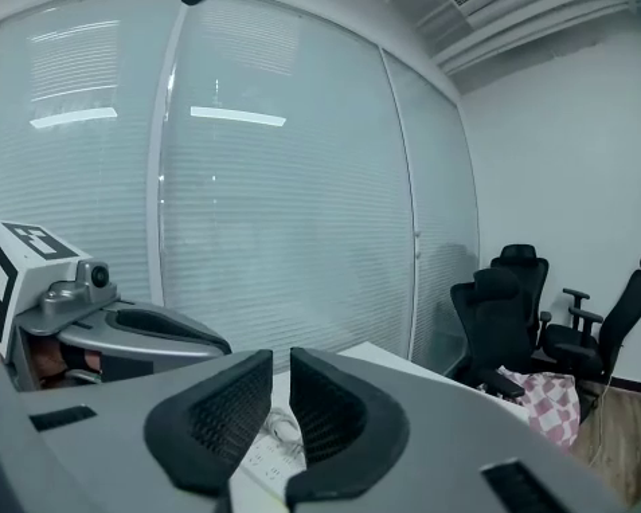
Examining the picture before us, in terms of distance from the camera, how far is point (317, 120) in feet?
2.289

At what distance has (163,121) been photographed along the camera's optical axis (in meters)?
0.410

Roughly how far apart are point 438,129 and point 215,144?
4.910 ft

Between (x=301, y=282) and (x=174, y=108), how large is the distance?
2.321ft

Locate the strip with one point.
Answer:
(260, 457)

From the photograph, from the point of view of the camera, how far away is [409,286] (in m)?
1.023

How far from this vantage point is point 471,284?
1.105m

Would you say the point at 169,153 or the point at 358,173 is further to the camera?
the point at 358,173

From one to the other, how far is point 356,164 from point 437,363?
4.722ft

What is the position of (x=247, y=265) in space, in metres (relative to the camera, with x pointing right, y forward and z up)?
(-0.218, 0.584, -0.028)

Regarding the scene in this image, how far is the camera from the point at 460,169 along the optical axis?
1.417 meters

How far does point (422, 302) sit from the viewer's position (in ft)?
3.613

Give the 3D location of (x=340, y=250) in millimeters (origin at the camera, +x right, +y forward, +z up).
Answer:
(77, 771, 23)

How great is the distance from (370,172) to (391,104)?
1.686 ft

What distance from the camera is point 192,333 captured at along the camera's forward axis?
126 mm

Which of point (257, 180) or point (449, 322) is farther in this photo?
point (449, 322)

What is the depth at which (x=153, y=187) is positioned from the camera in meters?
0.416

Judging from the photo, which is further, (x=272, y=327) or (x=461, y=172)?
(x=461, y=172)
